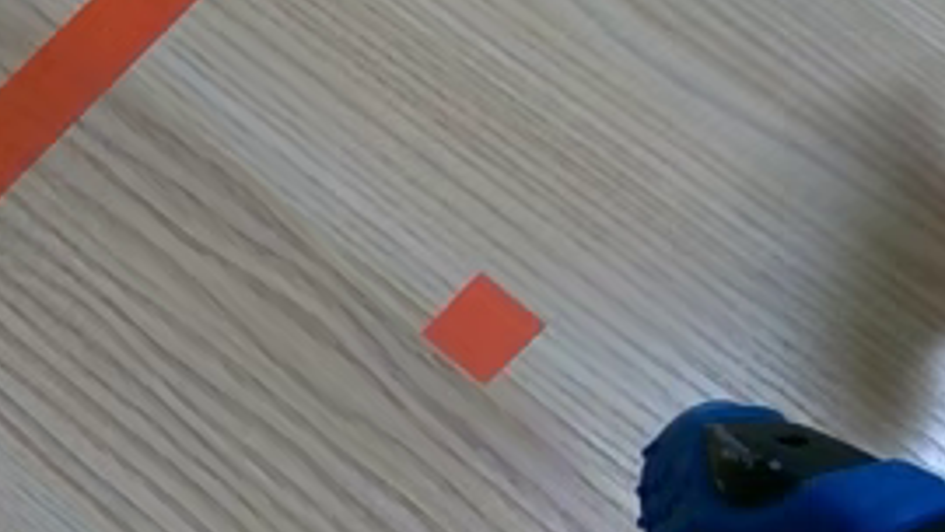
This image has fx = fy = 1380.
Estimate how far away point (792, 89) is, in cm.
33.5
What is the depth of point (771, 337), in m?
0.317
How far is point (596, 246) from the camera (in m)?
0.323
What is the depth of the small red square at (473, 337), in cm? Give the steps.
True size ≈ 2.1 cm
Edge pixels: (452, 359), (514, 297)
Size in pixels = √((514 - 452)² + (359 - 297)²) = 88 px
Depth = focal length × true size / size in pixels = 1380 × 2.1 / 88 = 32.9 cm
